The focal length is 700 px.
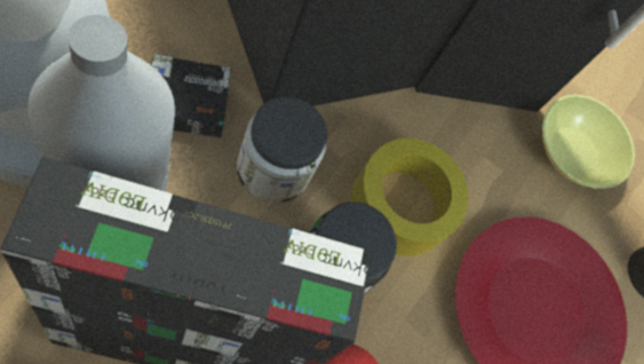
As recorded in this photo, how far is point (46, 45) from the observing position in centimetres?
52.3

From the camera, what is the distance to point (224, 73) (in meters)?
0.728

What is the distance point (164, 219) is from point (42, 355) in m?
0.281

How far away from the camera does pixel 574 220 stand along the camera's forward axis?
0.793m

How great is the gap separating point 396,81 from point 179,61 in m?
0.236

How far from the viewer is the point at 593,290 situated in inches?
29.57

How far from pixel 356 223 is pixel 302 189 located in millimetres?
112

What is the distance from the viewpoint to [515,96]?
2.649ft

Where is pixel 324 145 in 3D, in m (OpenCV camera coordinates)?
(0.002, -0.033, 0.646)

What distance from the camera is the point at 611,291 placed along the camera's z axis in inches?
29.53

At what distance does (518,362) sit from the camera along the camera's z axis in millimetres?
701

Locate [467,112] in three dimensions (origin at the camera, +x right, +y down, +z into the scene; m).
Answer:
(0.171, -0.082, 0.816)

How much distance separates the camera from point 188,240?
40.4 cm

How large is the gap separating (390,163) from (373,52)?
0.113 metres

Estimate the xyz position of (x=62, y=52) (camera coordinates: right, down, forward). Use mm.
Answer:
(-191, -96, 530)

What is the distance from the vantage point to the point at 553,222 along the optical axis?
0.765m
